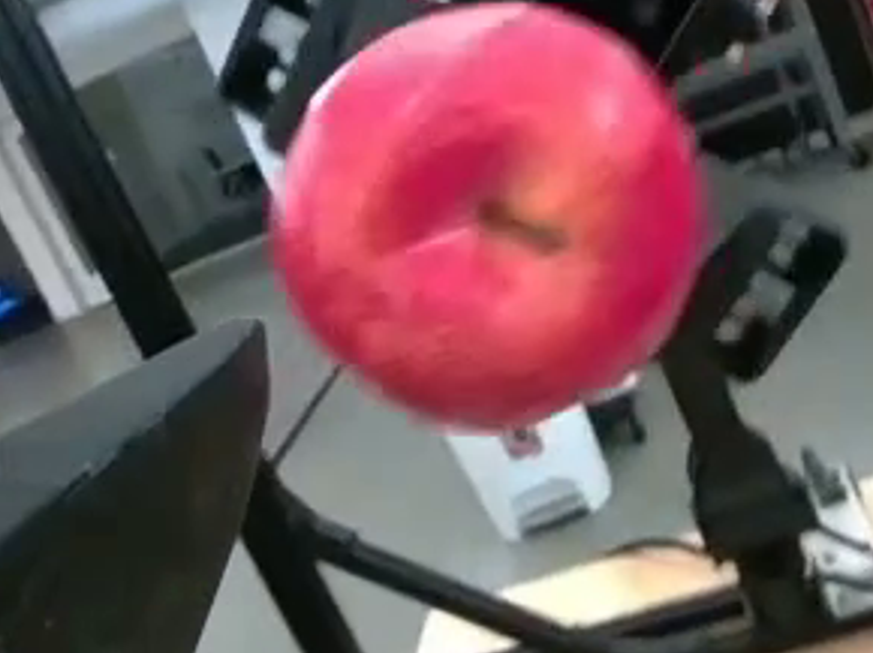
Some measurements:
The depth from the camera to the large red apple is 160 millimeters.
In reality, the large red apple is 72 millimeters wide.
